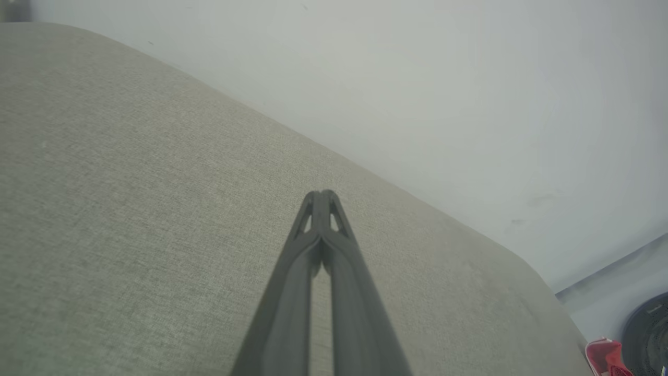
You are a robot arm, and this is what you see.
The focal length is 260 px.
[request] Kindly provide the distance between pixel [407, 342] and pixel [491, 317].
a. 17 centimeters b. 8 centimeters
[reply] a
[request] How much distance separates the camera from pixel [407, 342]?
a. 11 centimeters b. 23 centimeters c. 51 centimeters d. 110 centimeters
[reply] b
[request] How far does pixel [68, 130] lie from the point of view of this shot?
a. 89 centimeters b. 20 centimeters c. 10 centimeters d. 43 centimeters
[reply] b
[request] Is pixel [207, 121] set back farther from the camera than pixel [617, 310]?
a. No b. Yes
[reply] a
